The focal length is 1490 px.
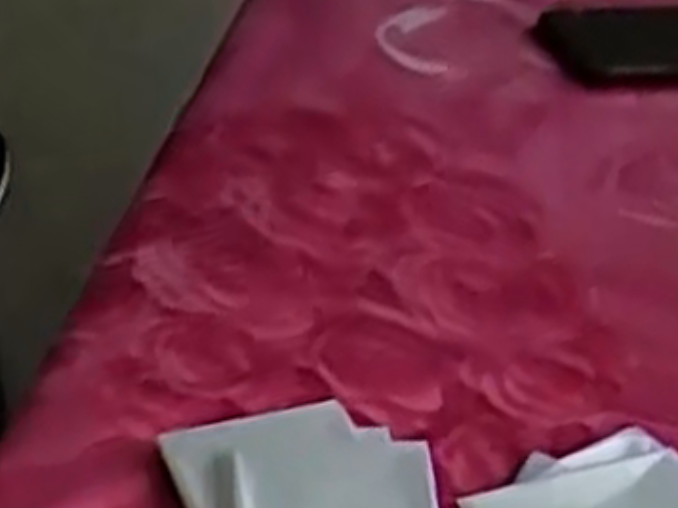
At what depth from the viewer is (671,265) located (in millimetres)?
613

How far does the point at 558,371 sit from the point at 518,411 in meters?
0.03

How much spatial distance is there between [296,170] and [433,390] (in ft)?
0.51

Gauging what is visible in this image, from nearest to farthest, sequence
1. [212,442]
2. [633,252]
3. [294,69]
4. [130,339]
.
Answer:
[212,442], [130,339], [633,252], [294,69]

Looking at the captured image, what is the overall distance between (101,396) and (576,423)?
16.5 centimetres

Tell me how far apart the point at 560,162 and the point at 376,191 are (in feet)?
0.29

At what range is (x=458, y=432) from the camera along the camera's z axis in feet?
1.69

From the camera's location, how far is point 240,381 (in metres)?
0.52

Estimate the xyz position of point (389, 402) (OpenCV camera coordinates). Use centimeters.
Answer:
(1.7, 5.2, 52.0)

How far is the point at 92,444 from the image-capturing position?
0.49 meters

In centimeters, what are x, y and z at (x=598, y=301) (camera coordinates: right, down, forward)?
(10.0, 1.9, 58.5)

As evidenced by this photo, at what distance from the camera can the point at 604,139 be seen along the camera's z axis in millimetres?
691

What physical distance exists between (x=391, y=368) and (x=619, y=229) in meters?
0.15

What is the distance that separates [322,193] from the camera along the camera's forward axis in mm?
634

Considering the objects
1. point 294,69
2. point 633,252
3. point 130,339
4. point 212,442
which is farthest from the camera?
point 294,69

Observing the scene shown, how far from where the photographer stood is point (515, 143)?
2.243 feet

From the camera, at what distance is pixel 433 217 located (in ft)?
2.04

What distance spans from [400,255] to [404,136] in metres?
0.10

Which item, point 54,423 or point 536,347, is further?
point 536,347

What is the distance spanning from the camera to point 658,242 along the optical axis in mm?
626

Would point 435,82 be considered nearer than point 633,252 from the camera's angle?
No

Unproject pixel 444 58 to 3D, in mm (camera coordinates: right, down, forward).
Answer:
(51, -95, 737)

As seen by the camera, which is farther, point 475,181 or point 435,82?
point 435,82
